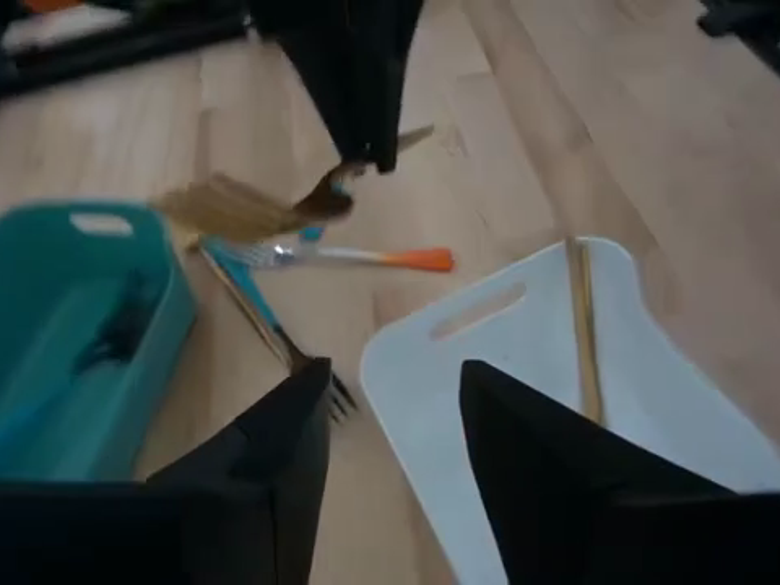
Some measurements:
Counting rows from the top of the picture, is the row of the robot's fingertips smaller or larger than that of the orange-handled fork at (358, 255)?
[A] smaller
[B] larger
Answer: B
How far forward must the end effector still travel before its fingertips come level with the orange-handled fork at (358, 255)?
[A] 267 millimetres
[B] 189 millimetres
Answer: A
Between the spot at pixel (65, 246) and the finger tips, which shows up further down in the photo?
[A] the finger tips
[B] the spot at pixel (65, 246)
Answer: A
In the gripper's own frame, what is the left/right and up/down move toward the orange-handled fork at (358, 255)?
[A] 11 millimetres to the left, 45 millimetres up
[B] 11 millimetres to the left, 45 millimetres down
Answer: B
